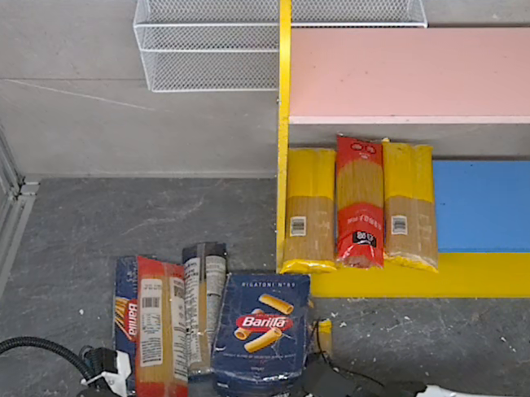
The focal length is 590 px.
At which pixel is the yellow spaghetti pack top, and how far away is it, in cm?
(310, 176), 99.7 cm
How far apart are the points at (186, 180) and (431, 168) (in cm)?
49.3
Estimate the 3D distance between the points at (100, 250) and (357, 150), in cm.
51.1
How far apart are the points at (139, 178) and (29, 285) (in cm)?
31.3
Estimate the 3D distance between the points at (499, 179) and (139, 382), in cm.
68.5
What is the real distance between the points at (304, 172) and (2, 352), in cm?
58.1
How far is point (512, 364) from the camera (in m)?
0.968
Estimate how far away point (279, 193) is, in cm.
84.5
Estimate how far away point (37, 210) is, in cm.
118.3
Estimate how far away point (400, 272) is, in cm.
89.9
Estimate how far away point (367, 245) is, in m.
0.888
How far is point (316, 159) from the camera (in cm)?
102.5
